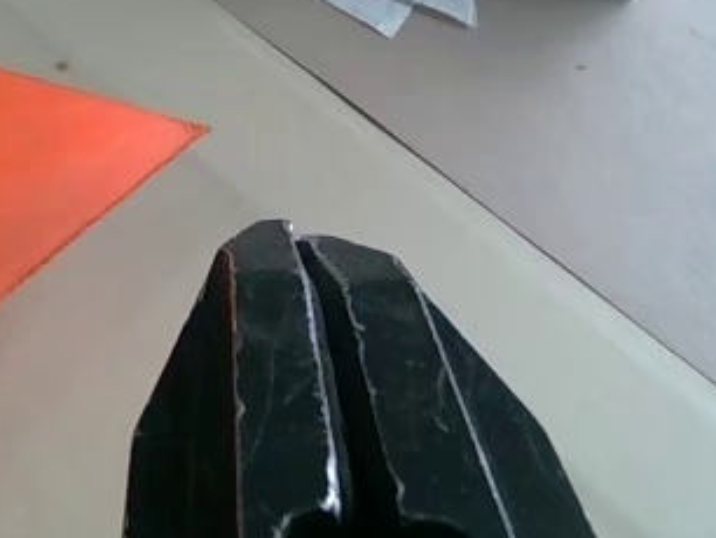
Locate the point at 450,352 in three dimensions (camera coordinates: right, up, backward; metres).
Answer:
(0.007, -0.006, -0.074)

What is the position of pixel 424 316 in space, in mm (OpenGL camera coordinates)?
(5, -4, -77)

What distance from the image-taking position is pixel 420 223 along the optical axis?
25.6 centimetres

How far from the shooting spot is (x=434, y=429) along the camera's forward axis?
0.07 meters

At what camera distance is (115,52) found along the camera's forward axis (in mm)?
244

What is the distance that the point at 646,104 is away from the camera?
1.129 feet

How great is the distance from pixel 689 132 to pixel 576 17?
62 mm

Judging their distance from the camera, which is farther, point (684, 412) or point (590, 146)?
point (590, 146)

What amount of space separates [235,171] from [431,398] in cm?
17.4

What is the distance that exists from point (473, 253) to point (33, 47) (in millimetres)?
131

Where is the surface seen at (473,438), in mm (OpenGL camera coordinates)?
(8, -12, -68)

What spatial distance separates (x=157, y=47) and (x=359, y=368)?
0.20m

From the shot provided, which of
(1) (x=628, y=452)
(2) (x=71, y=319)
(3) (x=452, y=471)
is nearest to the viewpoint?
(3) (x=452, y=471)

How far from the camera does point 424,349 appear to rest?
7.4 cm

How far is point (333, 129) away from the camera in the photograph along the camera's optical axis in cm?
26.4

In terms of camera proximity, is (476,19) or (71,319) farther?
(476,19)

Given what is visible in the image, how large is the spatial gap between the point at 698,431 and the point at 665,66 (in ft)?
0.57

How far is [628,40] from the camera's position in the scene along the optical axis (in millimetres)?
368

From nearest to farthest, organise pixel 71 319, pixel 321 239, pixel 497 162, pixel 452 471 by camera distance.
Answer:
1. pixel 452 471
2. pixel 321 239
3. pixel 71 319
4. pixel 497 162

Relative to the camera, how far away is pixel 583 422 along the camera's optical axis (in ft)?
0.76

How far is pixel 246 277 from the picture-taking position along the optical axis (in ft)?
0.26

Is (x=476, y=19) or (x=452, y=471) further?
(x=476, y=19)
